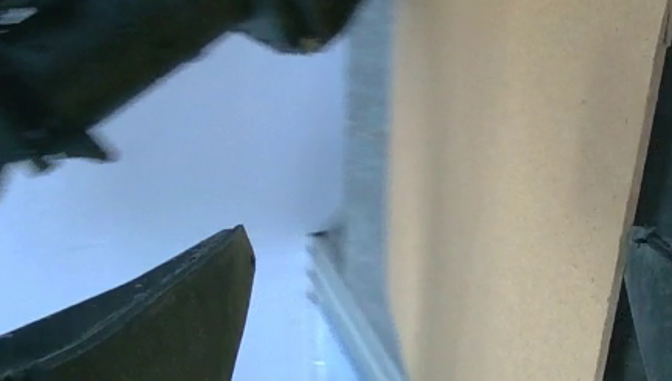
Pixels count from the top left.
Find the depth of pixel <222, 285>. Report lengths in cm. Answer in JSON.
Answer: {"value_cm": 13.3}
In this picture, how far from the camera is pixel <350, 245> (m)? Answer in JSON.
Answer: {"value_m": 0.577}
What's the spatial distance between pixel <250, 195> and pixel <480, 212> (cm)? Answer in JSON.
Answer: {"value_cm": 37.8}
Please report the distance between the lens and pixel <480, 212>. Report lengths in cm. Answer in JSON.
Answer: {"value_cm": 30.5}
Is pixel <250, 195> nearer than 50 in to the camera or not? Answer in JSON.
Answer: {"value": true}
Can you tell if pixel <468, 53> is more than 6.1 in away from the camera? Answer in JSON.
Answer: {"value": true}
